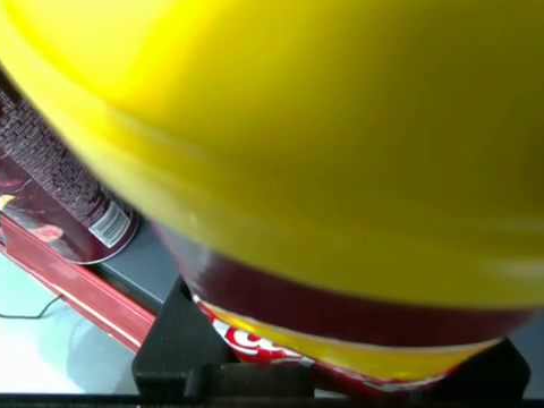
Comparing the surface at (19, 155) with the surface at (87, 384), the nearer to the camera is the surface at (19, 155).
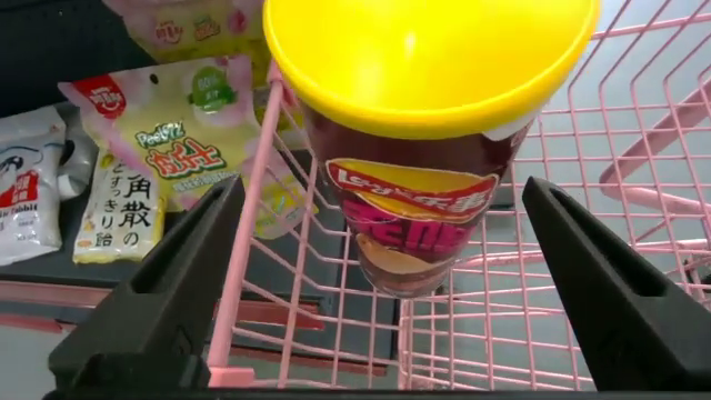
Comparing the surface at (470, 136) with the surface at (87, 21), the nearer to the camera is the surface at (470, 136).
